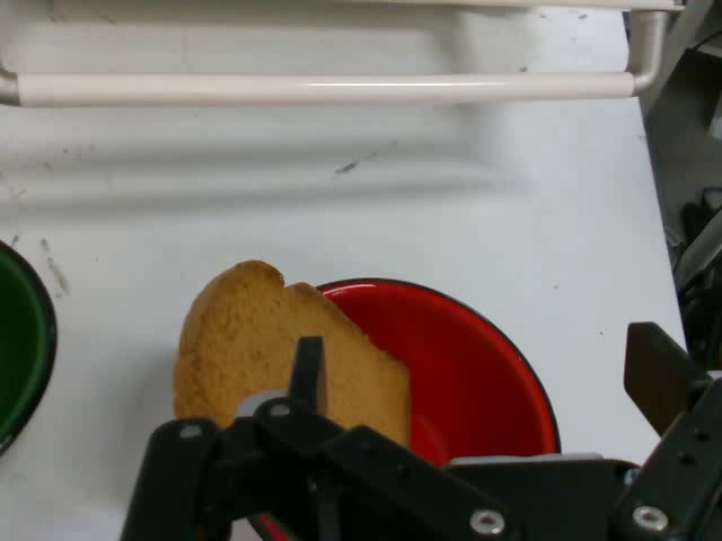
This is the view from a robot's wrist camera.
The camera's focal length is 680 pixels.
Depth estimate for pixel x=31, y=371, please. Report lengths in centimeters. 29.1
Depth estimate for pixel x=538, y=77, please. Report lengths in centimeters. 38.6
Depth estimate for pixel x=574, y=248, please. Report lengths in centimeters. 47.4
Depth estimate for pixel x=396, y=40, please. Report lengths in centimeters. 58.4
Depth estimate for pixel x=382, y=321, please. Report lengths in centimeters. 35.0
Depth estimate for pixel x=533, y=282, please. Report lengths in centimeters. 44.6
